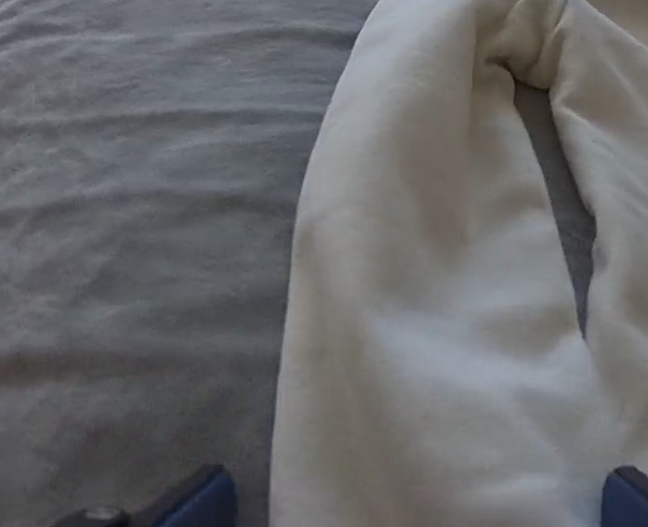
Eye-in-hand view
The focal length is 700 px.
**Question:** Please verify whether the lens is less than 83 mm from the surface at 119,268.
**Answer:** no

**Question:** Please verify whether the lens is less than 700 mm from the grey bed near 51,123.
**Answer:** yes

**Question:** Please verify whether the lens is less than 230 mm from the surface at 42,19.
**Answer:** no

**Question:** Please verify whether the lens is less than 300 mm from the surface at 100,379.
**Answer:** yes

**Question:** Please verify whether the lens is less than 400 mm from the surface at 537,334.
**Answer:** yes

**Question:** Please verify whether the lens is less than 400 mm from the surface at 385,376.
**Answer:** yes

